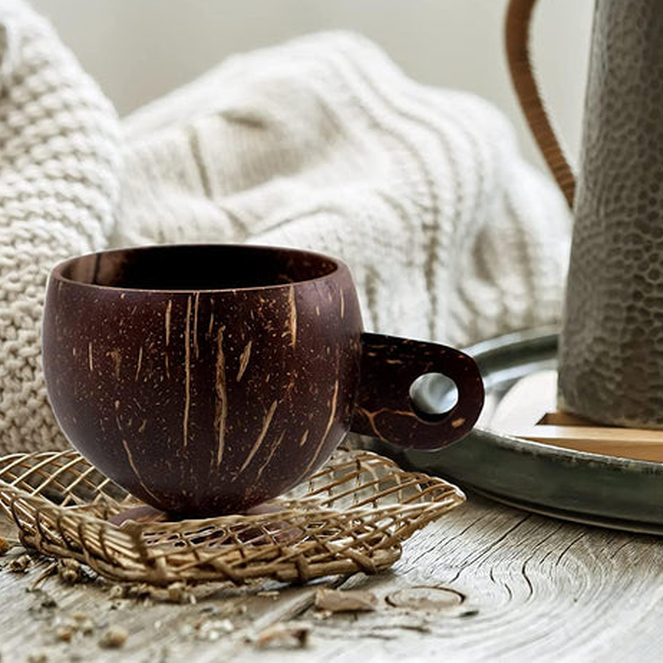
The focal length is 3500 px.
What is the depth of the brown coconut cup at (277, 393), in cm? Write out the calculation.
Edge pixels: (45, 388), (477, 368)
Real span ≈ 15.7 cm
Span in the image = √((477 - 45)² + (388 - 368)²) = 432 px
Distance = focal length × real span / span in the image = 3500 × 15.7 / 432 = 127.2 cm
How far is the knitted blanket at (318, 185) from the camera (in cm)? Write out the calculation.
Edge pixels: (124, 120), (567, 268)
Real span ≈ 21.2 cm
Span in the image = √((567 - 124)² + (268 - 120)²) = 467 px
Distance = focal length × real span / span in the image = 3500 × 21.2 / 467 = 158.9 cm
